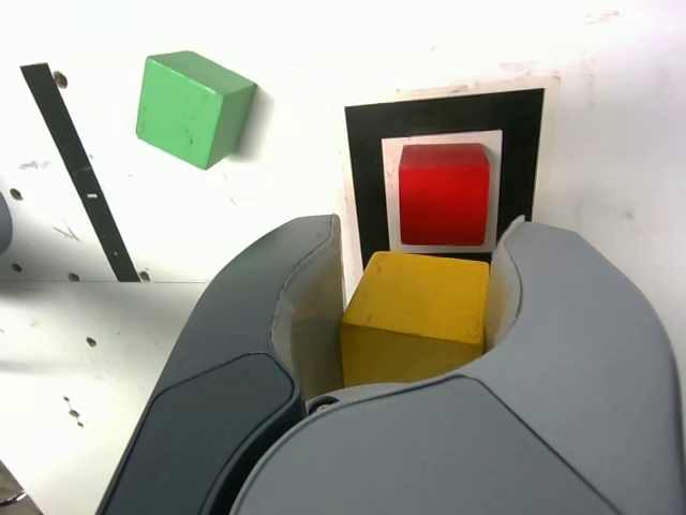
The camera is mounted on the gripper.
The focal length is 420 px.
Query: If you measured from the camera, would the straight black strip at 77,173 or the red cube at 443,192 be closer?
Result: The red cube, it seems.
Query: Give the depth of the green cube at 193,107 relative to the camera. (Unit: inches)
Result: It's about 7.7 in away.
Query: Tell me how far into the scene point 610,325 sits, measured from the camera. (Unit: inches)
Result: Maybe 2.7 in.
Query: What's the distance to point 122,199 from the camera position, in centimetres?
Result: 27.7 cm from the camera.
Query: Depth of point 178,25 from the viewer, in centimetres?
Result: About 21.6 cm.
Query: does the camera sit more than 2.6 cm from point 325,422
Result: Yes
